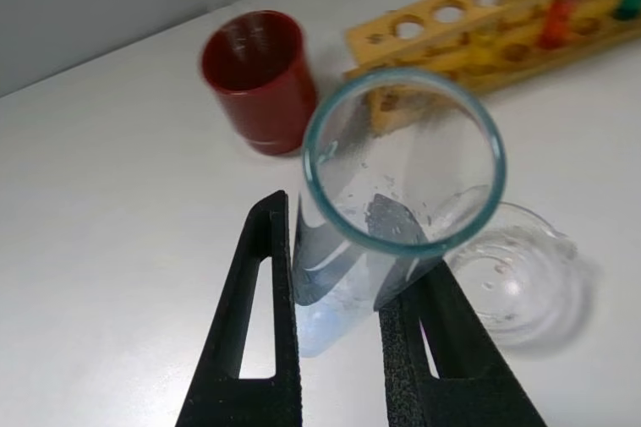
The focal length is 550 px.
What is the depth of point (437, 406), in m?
0.077
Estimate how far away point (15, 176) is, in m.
0.548
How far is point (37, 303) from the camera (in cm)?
47.2
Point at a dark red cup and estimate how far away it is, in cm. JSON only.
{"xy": [233, 71], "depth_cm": 44.5}
